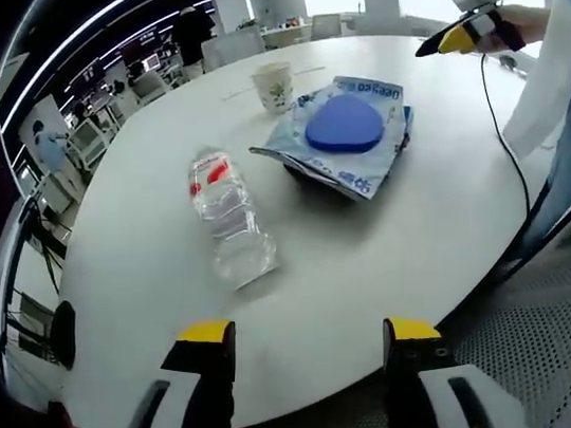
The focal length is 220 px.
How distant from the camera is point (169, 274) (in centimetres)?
20.0

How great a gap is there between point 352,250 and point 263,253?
7.0 centimetres

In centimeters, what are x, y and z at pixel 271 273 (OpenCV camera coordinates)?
(-1.2, 4.8, 17.7)

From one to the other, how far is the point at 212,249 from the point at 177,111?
0.54m

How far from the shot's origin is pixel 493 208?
0.509ft

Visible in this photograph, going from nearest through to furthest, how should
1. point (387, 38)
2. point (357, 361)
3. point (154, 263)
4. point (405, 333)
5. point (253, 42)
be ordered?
point (405, 333) < point (357, 361) < point (154, 263) < point (387, 38) < point (253, 42)

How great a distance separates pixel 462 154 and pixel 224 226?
284mm

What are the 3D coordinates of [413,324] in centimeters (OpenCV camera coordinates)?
(5.7, 5.0, 8.0)

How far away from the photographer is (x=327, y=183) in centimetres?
16.4

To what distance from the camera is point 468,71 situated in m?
0.43

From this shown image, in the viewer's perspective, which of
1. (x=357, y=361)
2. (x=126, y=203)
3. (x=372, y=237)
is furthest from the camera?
(x=126, y=203)

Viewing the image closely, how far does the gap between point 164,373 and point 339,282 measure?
0.13 metres

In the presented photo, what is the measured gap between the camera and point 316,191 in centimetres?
22.0

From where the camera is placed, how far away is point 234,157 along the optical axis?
11.62 inches

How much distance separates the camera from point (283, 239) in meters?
0.19

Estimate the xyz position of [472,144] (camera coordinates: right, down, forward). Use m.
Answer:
(0.254, -0.102, 0.218)

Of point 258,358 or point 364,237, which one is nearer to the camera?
point 258,358

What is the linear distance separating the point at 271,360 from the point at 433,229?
16.9cm

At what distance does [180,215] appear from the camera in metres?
0.25

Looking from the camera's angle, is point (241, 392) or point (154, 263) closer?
point (241, 392)

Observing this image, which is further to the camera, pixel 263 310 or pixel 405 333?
pixel 263 310

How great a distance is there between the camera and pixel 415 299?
133mm

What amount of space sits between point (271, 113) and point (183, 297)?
306mm
